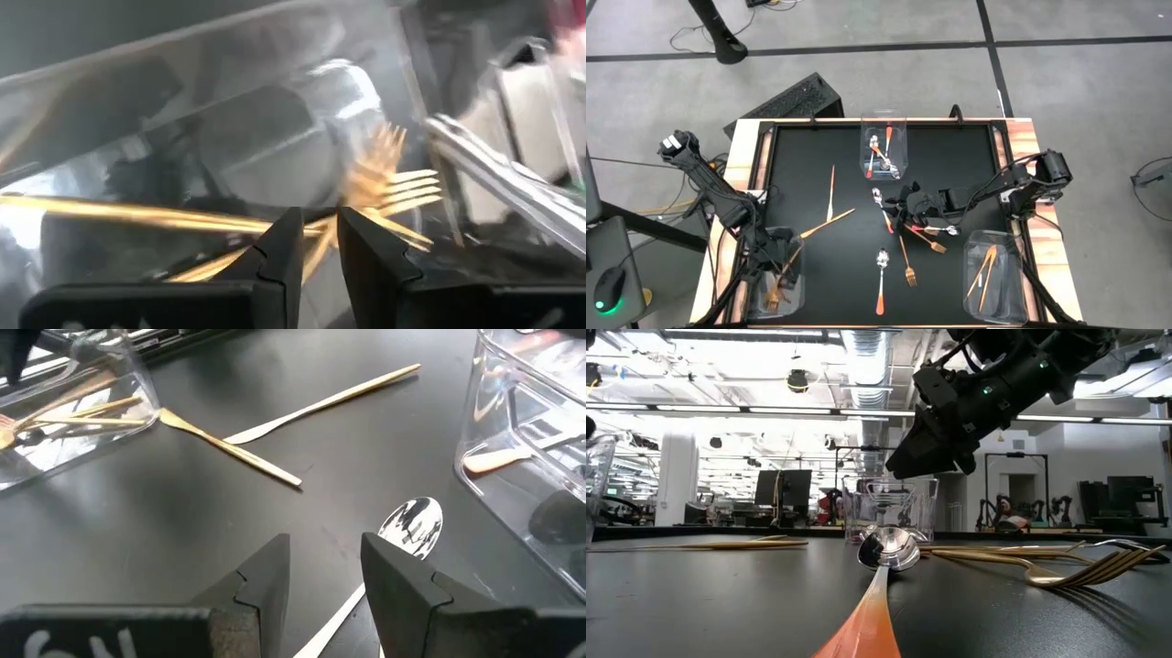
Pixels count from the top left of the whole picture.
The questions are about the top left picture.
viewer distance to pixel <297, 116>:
0.190 metres
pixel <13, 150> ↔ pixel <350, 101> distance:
0.177 metres
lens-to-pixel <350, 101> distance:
0.207 metres
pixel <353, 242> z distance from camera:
0.083 metres
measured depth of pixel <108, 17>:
0.143 metres
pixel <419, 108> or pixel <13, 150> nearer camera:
Pixel <13, 150>
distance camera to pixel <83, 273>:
0.127 metres
